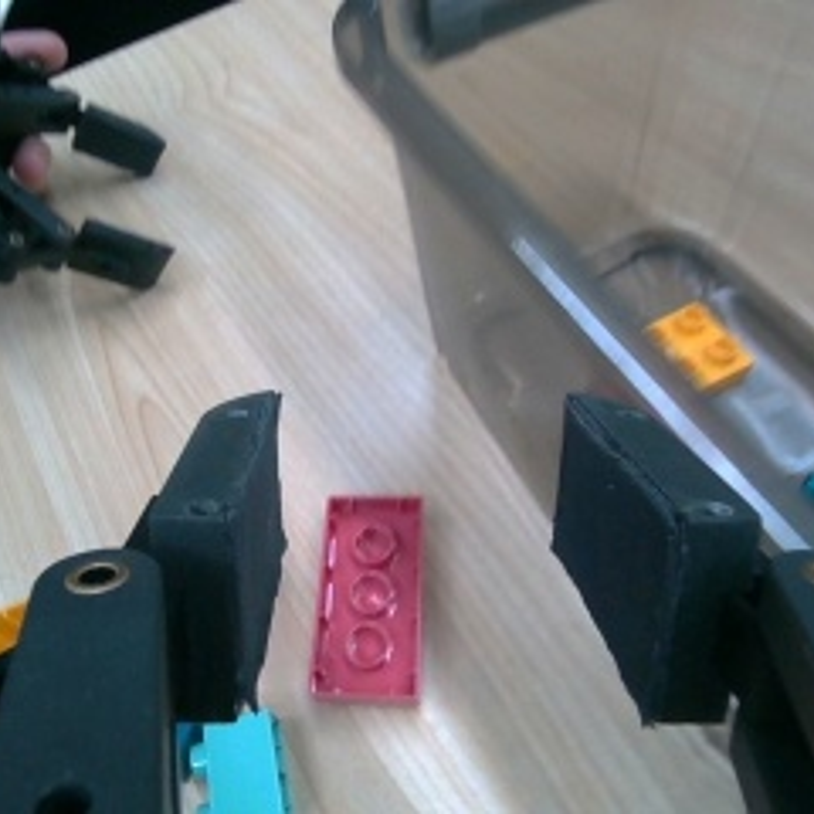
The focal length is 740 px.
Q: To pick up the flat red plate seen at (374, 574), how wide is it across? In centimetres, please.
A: The flat red plate seen at (374, 574) measures 3.0 cm across.
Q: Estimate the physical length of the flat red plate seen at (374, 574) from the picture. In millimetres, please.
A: Lengthwise, the flat red plate seen at (374, 574) comes in at around 63 mm.
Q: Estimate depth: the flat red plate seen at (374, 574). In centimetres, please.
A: The depth of the flat red plate seen at (374, 574) is 22.8 cm.
